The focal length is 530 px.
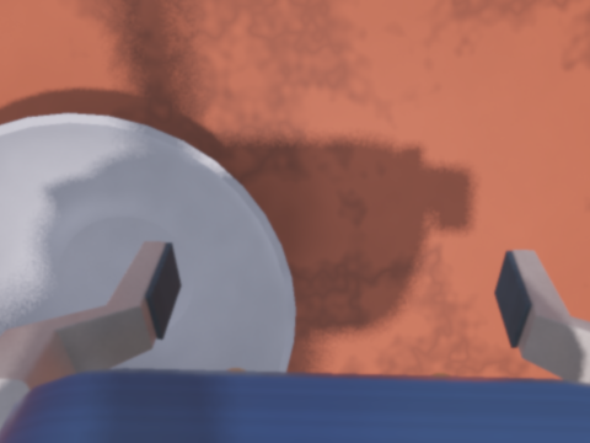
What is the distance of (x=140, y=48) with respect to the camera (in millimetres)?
229

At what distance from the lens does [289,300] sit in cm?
20.1

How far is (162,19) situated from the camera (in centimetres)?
22.7

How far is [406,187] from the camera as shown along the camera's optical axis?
0.245m

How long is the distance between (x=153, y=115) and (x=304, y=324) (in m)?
0.118

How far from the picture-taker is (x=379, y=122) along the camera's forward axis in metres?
0.239

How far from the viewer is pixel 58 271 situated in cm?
24.3

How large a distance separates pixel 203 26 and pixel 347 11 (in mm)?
61

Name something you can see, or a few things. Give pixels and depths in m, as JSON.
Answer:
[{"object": "bowl", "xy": [79, 234], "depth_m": 0.240}]

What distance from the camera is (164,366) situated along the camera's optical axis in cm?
25.1

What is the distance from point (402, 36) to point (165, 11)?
101 mm

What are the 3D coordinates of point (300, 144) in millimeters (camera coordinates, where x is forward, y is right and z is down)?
(239, 3, -34)

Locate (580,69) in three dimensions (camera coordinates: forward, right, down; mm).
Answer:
(237, 131, -70)

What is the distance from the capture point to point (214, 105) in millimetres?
235

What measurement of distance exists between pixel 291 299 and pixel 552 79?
156 millimetres
